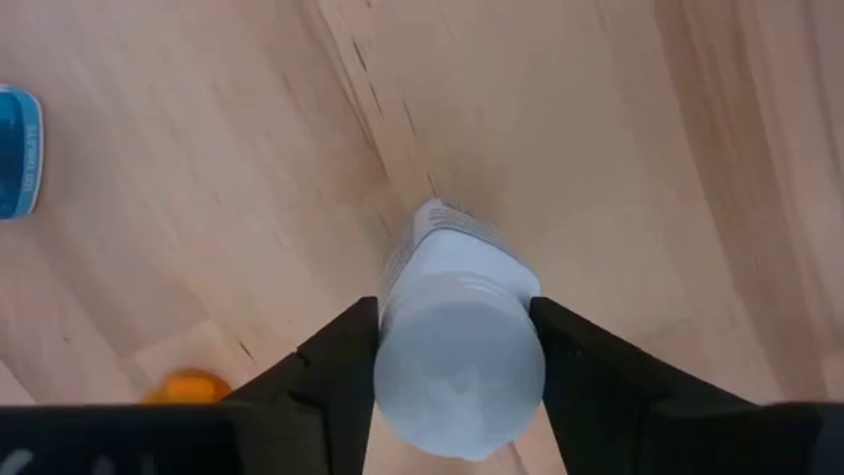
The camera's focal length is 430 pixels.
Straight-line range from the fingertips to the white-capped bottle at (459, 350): 19 mm.
